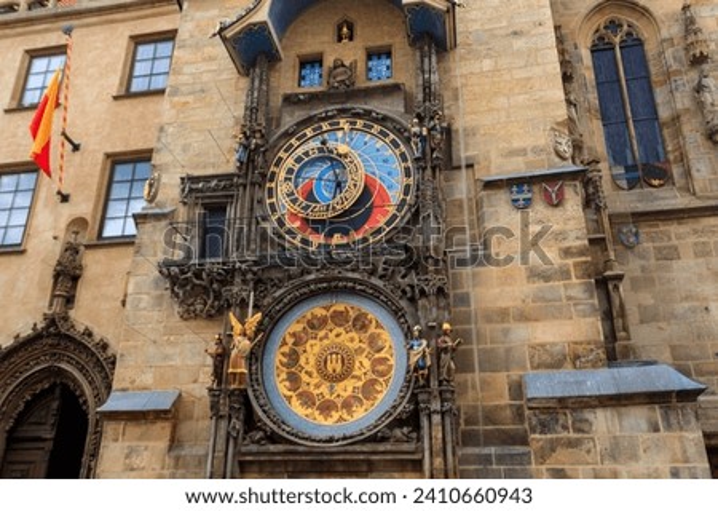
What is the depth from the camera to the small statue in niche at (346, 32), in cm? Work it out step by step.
Opposite edges: (345, 19), (345, 42)
Actual size parallel to the image plane ≈ 36.1 cm
Size in the image = 42 − 19 = 23 px
Focal length ≈ 650 px
Depth = focal length × actual size / size in the image = 650 × 36.1 / 23 = 1020.2 cm
